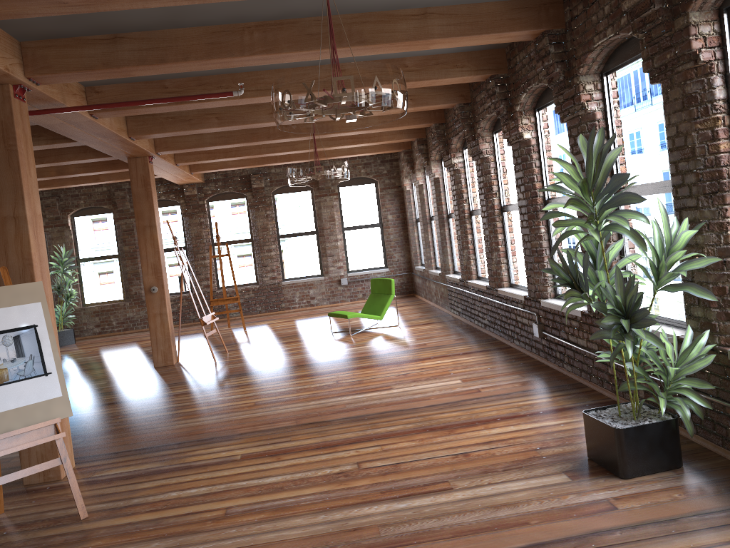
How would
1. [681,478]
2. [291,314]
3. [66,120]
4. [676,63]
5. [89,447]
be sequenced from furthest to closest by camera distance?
1. [291,314]
2. [66,120]
3. [89,447]
4. [676,63]
5. [681,478]

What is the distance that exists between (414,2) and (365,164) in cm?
936

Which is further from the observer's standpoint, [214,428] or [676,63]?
[214,428]

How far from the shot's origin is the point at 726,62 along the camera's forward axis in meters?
3.72

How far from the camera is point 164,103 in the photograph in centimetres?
576

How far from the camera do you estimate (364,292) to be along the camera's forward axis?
47.3 feet

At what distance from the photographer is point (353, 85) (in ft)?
11.0

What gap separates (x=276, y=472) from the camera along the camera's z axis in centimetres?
454

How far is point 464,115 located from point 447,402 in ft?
13.1

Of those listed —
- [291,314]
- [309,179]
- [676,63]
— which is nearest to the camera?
[676,63]

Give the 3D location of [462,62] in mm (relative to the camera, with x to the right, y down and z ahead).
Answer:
(1029, -1926, 6675)

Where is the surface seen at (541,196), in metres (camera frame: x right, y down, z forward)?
(1.86, -0.51, 6.66)

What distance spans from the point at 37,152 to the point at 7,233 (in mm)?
4797

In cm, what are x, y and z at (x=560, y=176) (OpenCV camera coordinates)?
(114, -40, 369)

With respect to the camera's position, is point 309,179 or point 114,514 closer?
point 114,514

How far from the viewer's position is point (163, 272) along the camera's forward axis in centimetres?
932

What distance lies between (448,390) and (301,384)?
180 cm

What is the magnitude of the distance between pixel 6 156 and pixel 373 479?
3.64m

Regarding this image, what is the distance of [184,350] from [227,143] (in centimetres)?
360

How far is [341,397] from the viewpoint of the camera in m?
6.38

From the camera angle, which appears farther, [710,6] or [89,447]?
[89,447]

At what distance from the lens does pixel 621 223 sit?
3.55 meters

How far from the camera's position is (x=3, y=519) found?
4.27m
